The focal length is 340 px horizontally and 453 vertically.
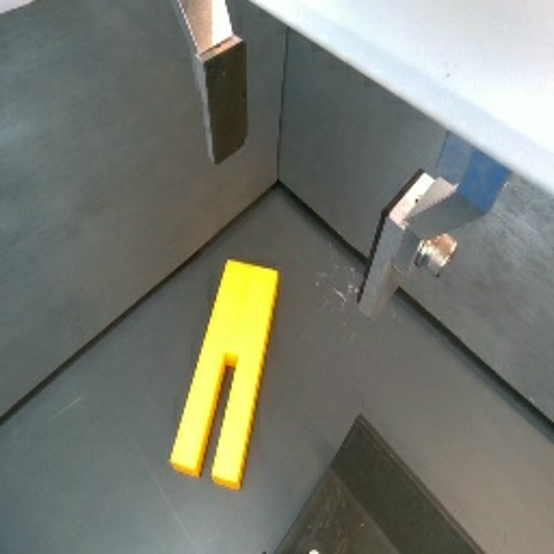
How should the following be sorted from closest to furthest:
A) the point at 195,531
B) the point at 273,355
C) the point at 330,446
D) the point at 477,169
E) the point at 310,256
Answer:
the point at 477,169 < the point at 195,531 < the point at 330,446 < the point at 273,355 < the point at 310,256

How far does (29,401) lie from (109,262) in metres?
0.111

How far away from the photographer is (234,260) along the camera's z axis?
364 mm

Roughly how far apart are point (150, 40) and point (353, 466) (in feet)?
1.114

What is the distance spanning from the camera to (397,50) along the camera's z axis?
68 millimetres

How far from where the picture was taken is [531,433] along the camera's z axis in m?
0.280

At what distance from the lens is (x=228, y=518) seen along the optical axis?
0.823ft

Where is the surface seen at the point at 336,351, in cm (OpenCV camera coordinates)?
(6.1, 5.1, 31.5)

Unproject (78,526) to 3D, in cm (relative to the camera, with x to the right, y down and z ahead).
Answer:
(-14.1, 13.7, 24.8)

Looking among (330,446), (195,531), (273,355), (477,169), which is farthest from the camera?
(273,355)

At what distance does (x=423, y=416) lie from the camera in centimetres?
28.7

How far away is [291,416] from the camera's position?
0.940 ft

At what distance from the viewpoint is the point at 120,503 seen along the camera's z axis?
0.837 feet

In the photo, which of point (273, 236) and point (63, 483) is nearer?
point (63, 483)

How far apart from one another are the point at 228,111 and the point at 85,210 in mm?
214

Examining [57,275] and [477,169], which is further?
[57,275]

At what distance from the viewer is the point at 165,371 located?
305 mm

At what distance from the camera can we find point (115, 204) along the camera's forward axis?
0.316 metres

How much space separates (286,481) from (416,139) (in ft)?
0.874

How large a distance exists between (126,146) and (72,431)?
0.196 m

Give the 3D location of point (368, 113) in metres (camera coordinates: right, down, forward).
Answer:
(0.104, -0.131, 0.355)

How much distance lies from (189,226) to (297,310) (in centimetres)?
13.0

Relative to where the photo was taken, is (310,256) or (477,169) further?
(310,256)
